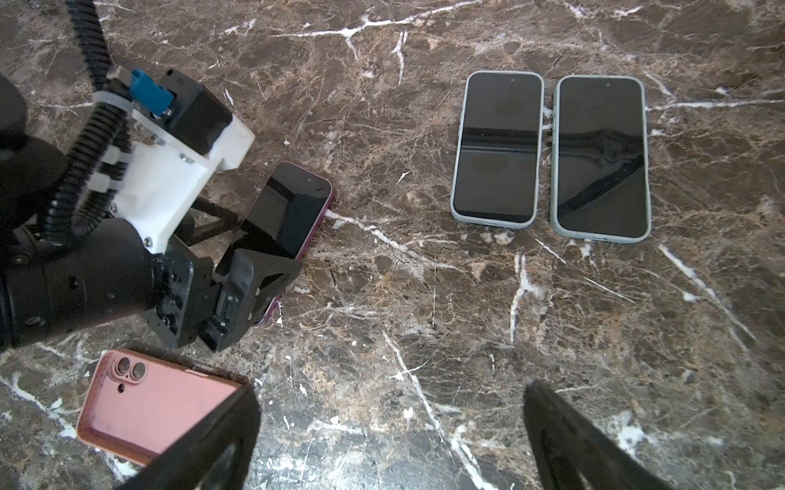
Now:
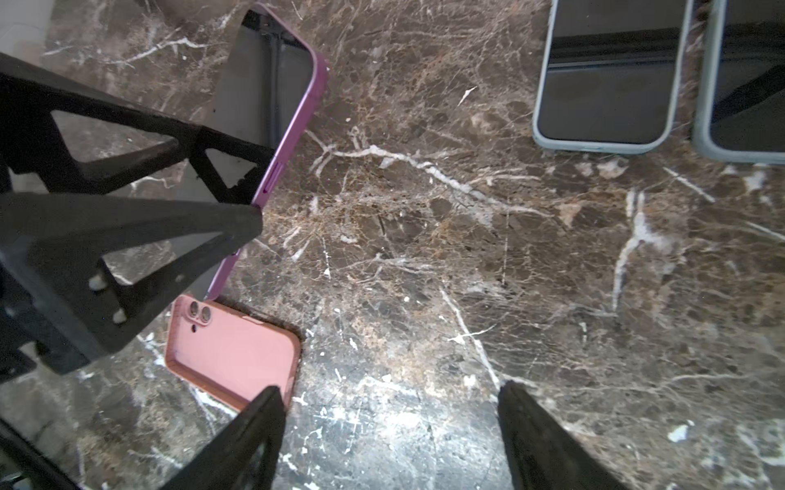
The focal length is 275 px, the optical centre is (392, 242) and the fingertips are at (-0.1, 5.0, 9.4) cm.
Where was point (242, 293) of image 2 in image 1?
[185, 346]
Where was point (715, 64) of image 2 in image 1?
[556, 176]
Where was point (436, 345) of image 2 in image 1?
[379, 383]
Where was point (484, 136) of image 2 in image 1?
[416, 209]
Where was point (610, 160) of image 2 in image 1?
[502, 232]
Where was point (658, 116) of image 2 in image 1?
[528, 204]
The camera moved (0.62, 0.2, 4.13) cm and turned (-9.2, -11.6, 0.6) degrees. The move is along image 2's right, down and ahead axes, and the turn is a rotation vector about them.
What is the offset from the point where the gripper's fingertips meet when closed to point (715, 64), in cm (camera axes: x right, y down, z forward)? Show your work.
Match in image 1: (556, 176)
Lens distortion: small
Without the rotation = (556, 176) rotated by (9.2, 11.6, -0.6) degrees = (656, 108)
Parallax in x = 656 - 715 = -59 px
Pixels from centre = 656 - 392 = 264 px
Depth = (focal length * move right - pixels from centre * move ahead) / parallax = (275 * 0.62 - 264 * 4.13) / (-59) = (170.5 - 1090.32) / (-59) = -919.82 / (-59) = 15.6 cm
Right of the camera: about 18.4 cm
Down from the camera: about -9.6 cm
From the fingertips = (right, down, depth) - fingertips = (18.4, -9.6, 15.6) - (-0.1, 5.0, 9.4) = (18.5, -14.6, 6.2) cm
Is that point where the fingertips would close? no
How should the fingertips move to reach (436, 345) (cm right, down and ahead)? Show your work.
Match in image 1: (379, 383)
Lens distortion: small, but non-square pixels can throw off triangulation
Depth by eye: about 20.0 cm
Right of the camera: about 3.2 cm
Down from the camera: about 7.0 cm
From the fingertips = (right, down, depth) - fingertips = (3.2, 7.0, 20.0) - (-0.1, 5.0, 9.4) = (3.3, 2.0, 10.6) cm
Is that point where the fingertips would close? no
